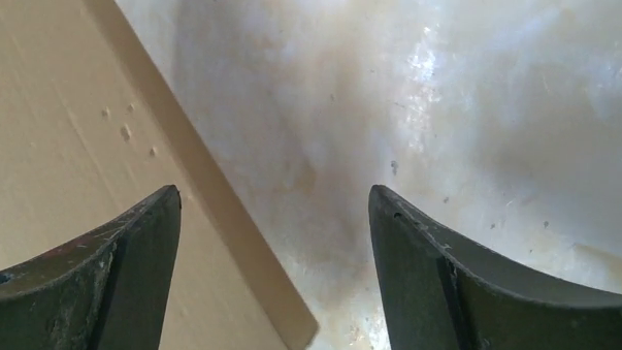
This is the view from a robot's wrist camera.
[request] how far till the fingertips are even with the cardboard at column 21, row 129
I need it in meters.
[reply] about 0.055 m
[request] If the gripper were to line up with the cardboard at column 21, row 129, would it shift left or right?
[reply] left
